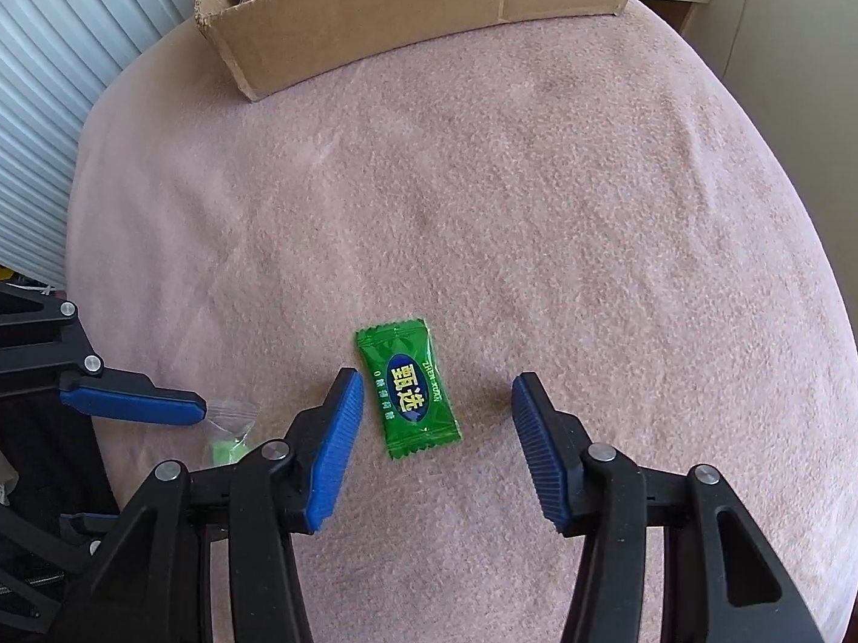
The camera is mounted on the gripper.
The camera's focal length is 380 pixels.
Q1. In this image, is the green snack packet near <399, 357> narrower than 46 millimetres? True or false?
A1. True.

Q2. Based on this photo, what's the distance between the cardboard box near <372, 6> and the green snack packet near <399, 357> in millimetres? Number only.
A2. 160

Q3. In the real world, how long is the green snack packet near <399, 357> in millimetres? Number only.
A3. 46

